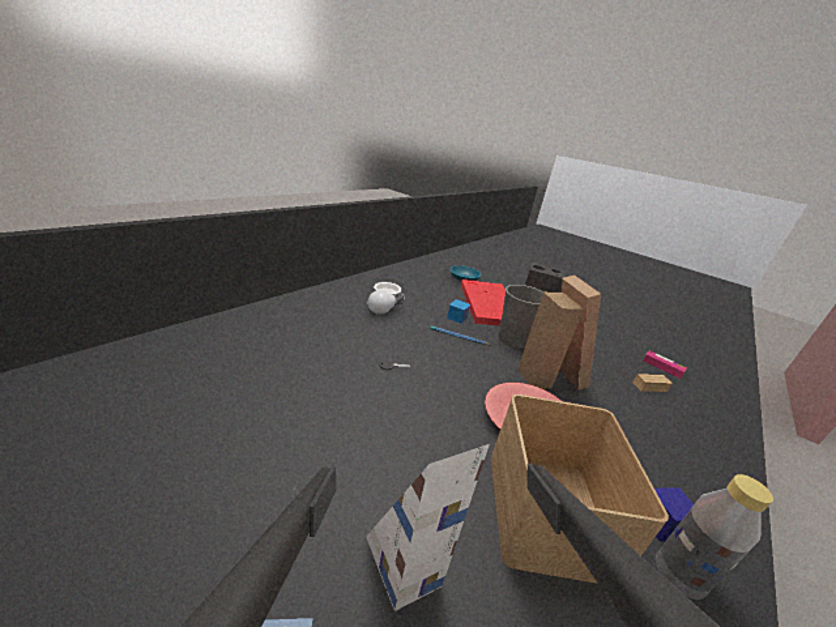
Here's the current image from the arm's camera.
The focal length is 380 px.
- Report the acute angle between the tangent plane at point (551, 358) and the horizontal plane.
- 90 deg
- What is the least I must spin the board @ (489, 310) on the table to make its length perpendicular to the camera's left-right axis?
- 8 deg
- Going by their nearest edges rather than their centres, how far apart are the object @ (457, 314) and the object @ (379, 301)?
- 102 millimetres
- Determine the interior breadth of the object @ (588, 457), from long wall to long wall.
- 124 millimetres
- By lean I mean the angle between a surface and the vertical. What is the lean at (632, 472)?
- 1 deg
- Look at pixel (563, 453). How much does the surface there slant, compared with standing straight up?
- 0 deg
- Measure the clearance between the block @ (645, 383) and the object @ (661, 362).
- 64 millimetres
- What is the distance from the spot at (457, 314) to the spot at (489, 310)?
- 92 millimetres
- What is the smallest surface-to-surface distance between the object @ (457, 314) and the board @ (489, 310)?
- 15 millimetres
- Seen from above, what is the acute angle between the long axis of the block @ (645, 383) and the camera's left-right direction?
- 7 deg
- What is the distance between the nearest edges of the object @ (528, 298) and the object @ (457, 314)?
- 81 millimetres
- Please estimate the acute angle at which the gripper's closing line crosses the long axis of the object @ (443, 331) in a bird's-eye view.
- 18 deg
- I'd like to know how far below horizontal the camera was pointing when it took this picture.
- 28 deg
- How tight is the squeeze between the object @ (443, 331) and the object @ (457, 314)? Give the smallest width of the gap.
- 57 millimetres
